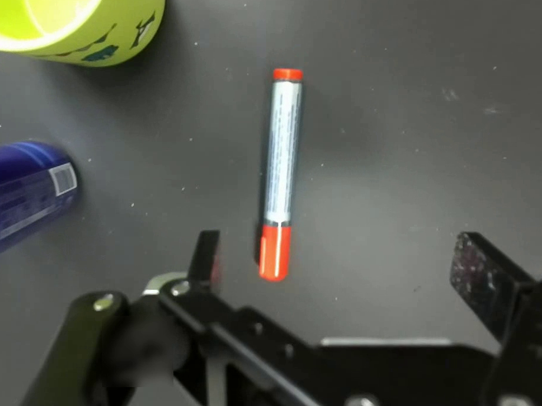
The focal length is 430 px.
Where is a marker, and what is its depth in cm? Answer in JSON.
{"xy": [286, 76], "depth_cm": 25.0}
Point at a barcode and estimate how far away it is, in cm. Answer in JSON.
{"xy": [63, 175], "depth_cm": 25.4}
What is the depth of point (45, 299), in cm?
29.4
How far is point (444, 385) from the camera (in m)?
0.08
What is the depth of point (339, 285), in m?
0.29
